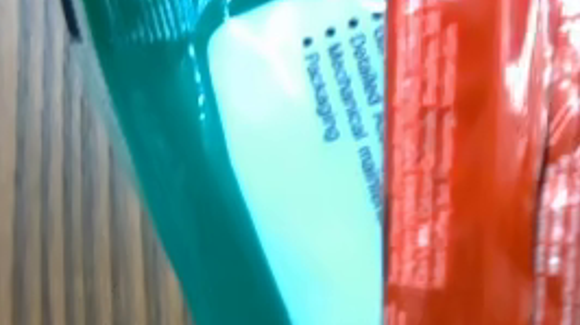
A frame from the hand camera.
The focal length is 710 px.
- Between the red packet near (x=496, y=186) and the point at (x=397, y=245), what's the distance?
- 1.2 cm
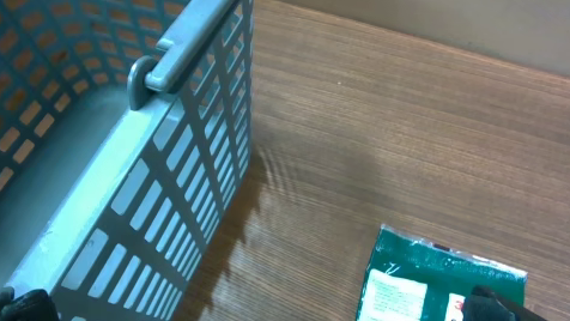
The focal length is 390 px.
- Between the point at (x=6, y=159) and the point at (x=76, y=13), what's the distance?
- 16.7 cm
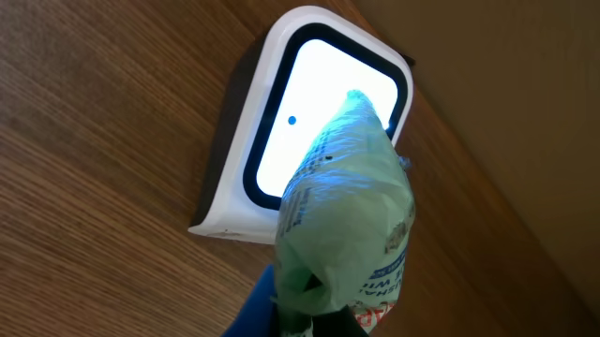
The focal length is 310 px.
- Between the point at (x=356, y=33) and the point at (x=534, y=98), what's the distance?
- 20.3 cm
